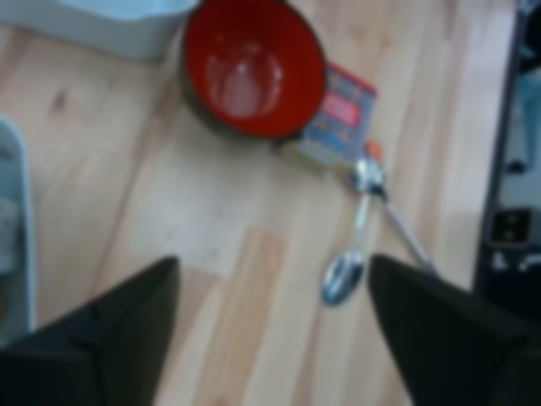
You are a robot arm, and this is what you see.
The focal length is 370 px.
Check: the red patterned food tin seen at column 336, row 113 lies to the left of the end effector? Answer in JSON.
{"answer": false}
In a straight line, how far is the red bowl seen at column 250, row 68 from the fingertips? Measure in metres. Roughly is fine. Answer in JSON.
{"answer_m": 0.23}
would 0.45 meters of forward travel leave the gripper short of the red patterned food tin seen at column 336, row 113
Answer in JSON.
{"answer": false}
